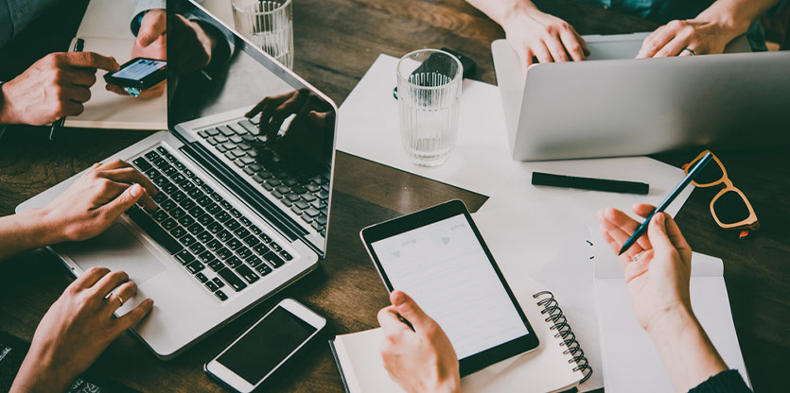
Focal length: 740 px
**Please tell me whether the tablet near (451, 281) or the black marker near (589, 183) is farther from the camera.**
the black marker

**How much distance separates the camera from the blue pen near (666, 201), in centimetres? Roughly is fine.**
about 70 cm

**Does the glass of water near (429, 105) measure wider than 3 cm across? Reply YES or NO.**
YES

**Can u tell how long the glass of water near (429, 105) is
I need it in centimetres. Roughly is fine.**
about 14 cm

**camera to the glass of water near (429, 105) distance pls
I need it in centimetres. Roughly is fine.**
about 84 cm

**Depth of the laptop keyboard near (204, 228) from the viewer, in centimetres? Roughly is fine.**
about 80 cm

